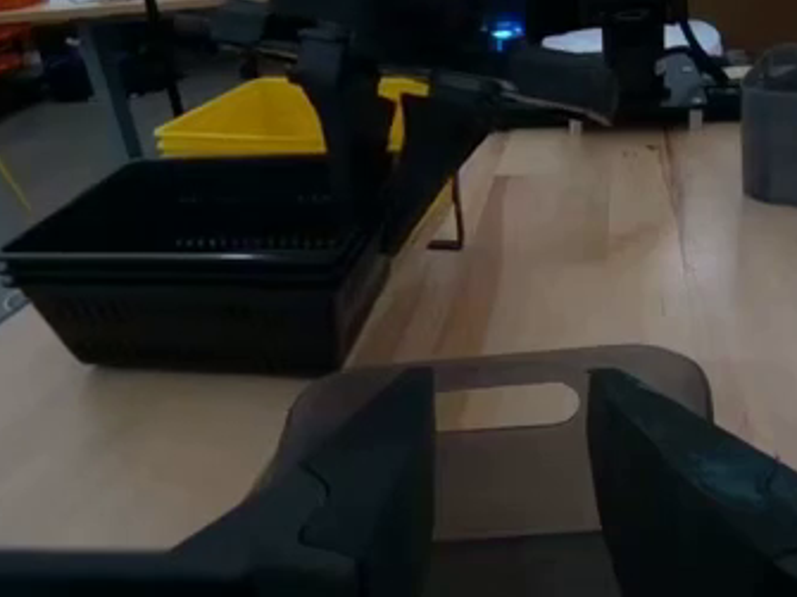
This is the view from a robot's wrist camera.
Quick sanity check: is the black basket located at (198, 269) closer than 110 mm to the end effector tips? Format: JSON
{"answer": false}
